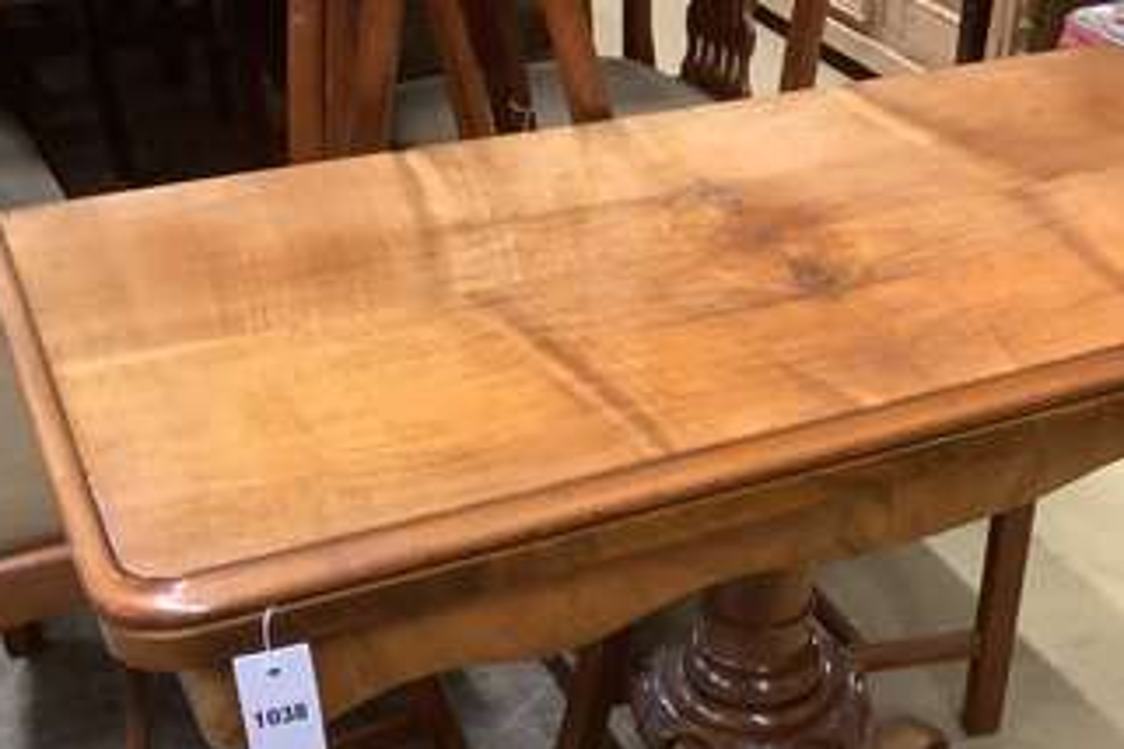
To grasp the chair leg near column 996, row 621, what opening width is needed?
3 centimetres
